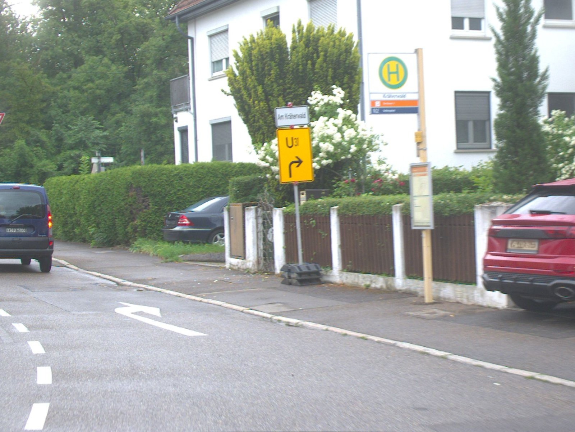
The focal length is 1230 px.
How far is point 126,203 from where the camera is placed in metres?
32.1

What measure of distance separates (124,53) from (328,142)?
5775 cm

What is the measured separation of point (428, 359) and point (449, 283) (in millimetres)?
5077

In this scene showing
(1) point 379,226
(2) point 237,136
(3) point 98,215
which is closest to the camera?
(1) point 379,226

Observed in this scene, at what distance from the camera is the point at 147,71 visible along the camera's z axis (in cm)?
7951

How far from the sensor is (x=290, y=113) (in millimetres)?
20253

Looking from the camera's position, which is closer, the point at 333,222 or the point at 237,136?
the point at 333,222

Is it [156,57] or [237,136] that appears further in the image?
[156,57]

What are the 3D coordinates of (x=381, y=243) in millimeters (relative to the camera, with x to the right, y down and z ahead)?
(1444, 427, 18882)

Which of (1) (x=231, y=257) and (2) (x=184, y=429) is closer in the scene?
(2) (x=184, y=429)

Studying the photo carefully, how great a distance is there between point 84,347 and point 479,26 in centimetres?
2143

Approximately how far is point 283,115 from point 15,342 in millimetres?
8033

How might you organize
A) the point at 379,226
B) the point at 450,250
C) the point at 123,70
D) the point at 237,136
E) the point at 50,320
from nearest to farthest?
1. the point at 50,320
2. the point at 450,250
3. the point at 379,226
4. the point at 237,136
5. the point at 123,70

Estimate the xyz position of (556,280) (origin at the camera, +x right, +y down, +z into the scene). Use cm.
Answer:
(288, 69, 1317)

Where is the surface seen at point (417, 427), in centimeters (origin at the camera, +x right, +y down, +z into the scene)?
(87, 141, 826)

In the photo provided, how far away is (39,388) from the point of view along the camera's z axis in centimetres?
992

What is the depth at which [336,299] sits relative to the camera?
18132 millimetres

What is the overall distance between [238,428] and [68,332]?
20.6ft

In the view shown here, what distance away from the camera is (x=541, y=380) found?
1044cm

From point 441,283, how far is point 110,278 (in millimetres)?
9336

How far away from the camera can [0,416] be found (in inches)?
344

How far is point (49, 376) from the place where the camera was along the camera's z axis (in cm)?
1055

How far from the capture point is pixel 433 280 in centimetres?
1725
